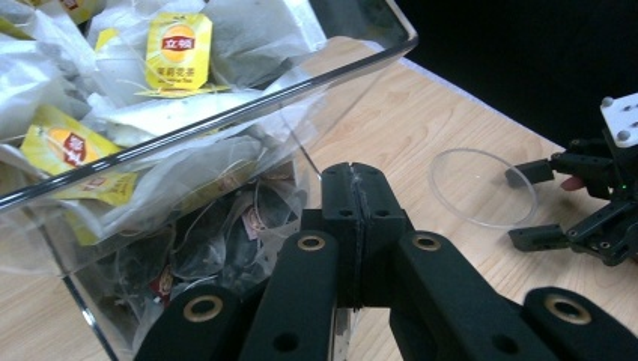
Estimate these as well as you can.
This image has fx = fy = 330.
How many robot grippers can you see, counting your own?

Two grippers.

Which is closer to where the photo was taken from, the tea-bag box at 226,113 or the spot at 227,166? Reply in plain English.

The tea-bag box at 226,113, it seems.

What's the range from the camera to the spot at 410,303 in cm? Reply in plain English.

That's 7.1 cm.

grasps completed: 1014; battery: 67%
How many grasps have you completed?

I have completed 1014 grasps.

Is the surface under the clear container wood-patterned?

Yes, it is.

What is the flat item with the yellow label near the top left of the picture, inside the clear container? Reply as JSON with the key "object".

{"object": "tea bag"}

